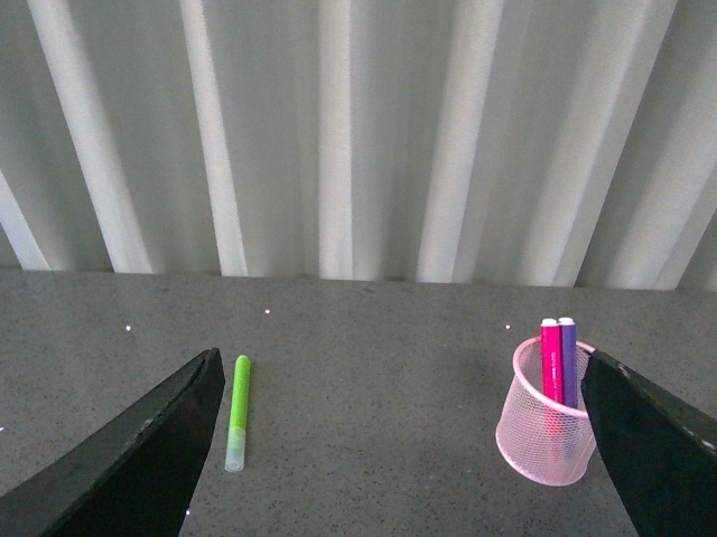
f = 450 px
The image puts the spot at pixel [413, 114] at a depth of 56.8 cm.
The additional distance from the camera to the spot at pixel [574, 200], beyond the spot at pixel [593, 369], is 49.1 cm.
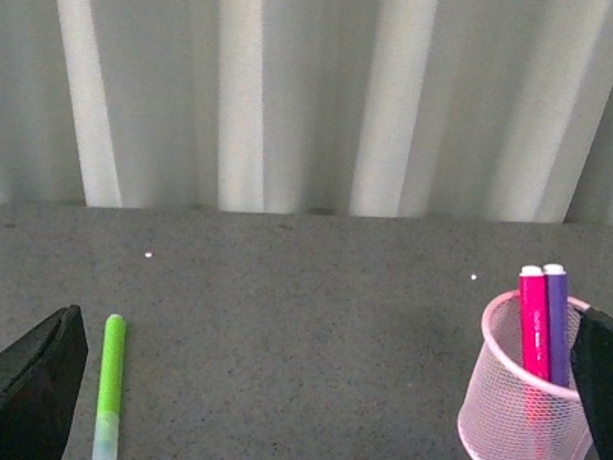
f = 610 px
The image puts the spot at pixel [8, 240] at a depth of 58.2 cm.
